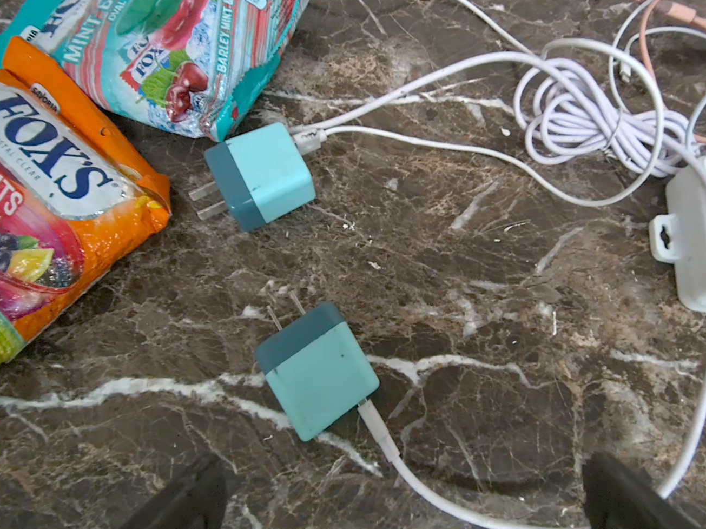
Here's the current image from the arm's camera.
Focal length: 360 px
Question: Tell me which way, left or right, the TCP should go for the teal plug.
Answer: left

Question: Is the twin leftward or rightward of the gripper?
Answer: left

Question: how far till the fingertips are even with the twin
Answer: 127 mm

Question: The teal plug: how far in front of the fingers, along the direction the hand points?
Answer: 62 mm

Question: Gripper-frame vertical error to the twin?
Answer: up 44 mm

